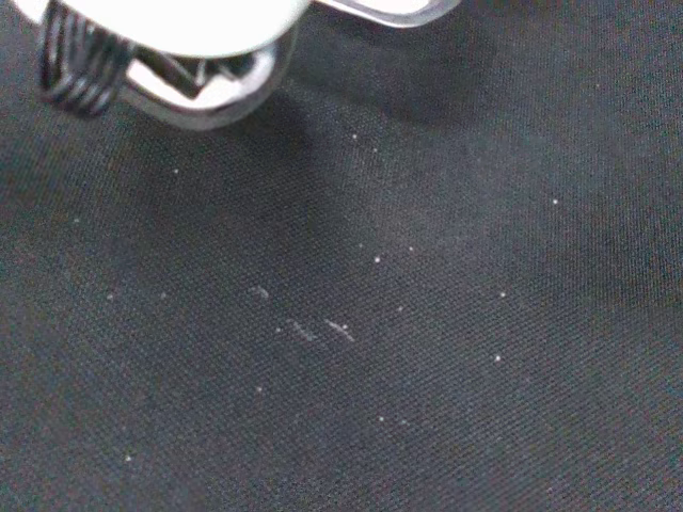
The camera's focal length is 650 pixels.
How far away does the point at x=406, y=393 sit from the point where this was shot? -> 10.9 cm.
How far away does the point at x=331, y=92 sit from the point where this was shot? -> 13.0 cm.
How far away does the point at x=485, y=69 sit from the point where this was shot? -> 13.9 cm.
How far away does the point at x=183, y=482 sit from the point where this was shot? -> 9.8 cm.
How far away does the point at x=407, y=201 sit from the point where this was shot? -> 12.3 cm.
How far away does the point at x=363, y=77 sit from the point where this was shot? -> 13.3 cm.
